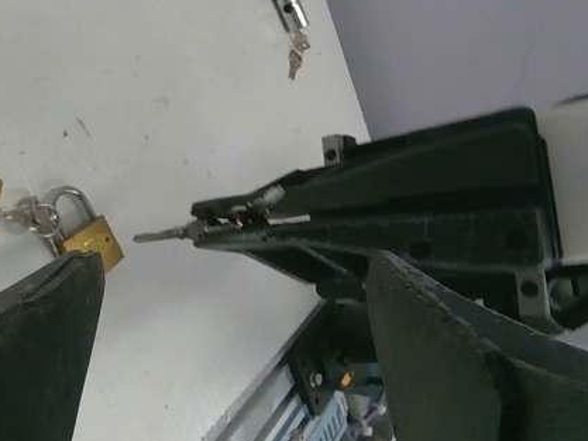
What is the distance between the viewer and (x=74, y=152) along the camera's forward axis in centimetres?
33.5

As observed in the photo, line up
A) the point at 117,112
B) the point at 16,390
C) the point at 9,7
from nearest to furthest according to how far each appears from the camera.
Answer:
1. the point at 16,390
2. the point at 9,7
3. the point at 117,112

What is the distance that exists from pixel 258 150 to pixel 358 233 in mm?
331

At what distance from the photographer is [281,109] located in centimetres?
57.7

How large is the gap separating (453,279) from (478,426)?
149 mm

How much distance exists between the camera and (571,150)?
0.208m

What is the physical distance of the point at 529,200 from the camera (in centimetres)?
20.3

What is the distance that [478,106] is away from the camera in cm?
74.7

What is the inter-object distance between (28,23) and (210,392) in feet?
0.926

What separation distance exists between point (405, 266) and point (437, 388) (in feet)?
0.117

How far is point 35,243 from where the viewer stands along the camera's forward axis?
0.301 metres

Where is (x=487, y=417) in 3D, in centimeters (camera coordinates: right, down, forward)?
(2.7, 2.8, 8.2)

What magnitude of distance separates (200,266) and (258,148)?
151 millimetres

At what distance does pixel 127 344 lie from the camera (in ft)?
1.137

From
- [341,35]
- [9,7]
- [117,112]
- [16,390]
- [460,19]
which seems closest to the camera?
[16,390]

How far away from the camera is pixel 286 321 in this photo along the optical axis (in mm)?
513

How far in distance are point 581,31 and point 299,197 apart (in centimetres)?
61.8

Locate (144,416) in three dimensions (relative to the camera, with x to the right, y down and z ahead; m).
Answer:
(-0.096, 0.125, 0.350)

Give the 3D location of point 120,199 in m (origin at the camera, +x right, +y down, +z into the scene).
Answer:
(-0.117, -0.014, 0.362)

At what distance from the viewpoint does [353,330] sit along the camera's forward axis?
21.99 inches

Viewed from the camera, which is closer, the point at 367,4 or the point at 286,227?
the point at 286,227

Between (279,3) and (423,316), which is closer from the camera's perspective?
(423,316)

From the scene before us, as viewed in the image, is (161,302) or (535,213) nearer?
(535,213)
